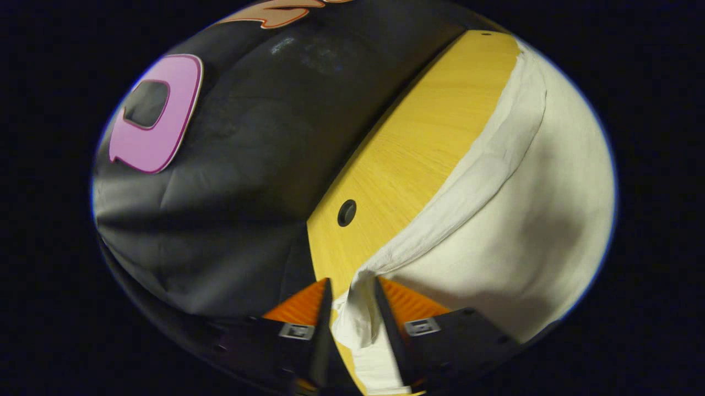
extra camera distance the surface at x=228, y=170 compared to the surface at x=413, y=282 (cm): 12.7
more distant of the surface at x=444, y=191 / the surface at x=372, y=168: surface at x=372, y=168
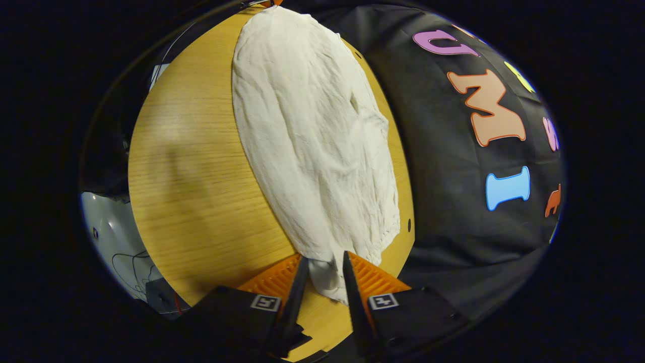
extra camera distance the surface at x=409, y=260 compared to the surface at x=461, y=181 (cm): 24.7
more distant of the surface at x=453, y=206 / the surface at x=432, y=259: surface at x=432, y=259
